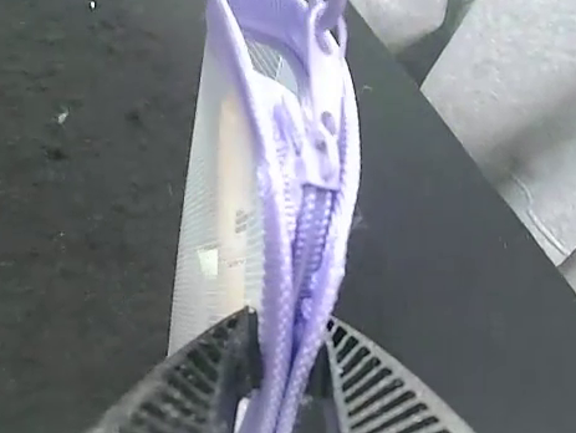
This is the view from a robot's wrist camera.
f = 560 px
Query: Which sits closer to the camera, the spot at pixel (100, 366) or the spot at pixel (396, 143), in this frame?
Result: spot at pixel (100, 366)
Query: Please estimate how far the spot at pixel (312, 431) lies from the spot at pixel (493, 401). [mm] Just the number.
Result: 137
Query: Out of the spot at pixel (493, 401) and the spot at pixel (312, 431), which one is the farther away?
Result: spot at pixel (493, 401)
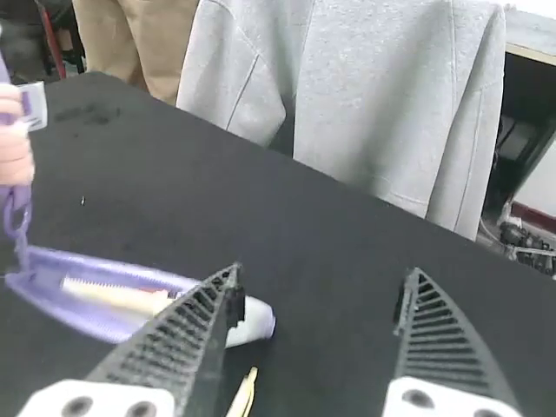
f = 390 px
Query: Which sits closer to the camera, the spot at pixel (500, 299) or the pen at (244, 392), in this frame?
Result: pen at (244, 392)
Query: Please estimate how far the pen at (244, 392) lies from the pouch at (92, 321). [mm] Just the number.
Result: 150
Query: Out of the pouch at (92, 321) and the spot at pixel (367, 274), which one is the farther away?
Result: spot at pixel (367, 274)
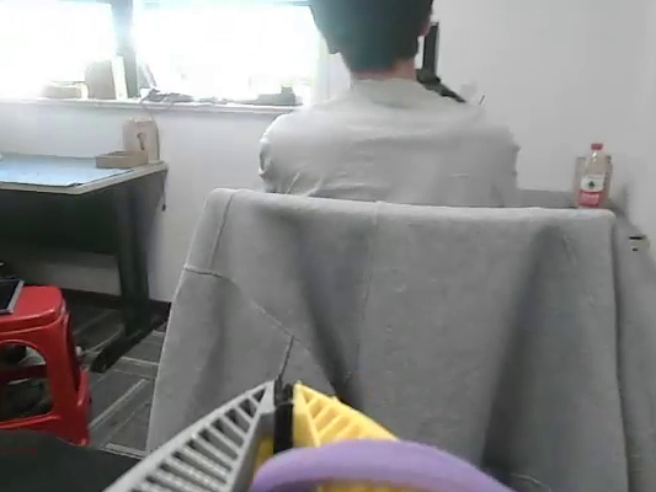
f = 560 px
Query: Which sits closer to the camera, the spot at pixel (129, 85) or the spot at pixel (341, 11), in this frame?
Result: spot at pixel (341, 11)
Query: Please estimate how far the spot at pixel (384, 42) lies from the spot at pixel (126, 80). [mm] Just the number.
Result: 1892
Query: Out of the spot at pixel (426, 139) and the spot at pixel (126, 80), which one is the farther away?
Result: spot at pixel (126, 80)
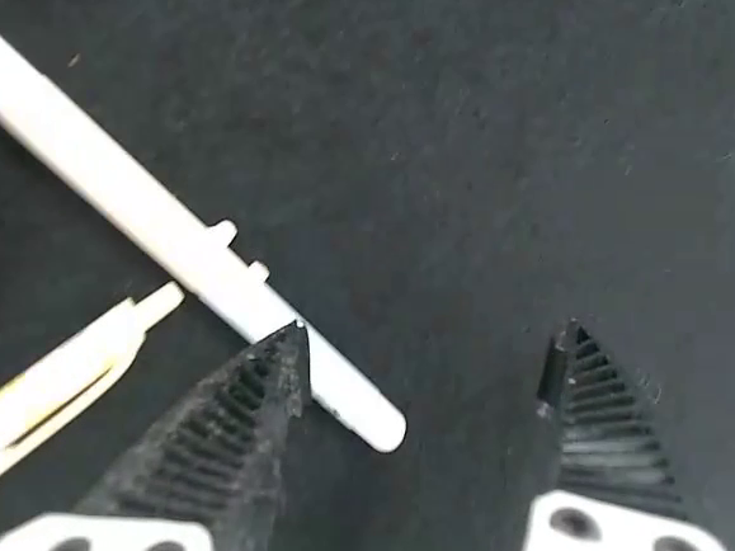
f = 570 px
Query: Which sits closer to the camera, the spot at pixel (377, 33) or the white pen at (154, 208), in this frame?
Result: white pen at (154, 208)
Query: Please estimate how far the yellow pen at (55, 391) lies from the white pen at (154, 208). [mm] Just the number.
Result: 50
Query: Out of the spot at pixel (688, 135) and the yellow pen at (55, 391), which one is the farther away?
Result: spot at pixel (688, 135)
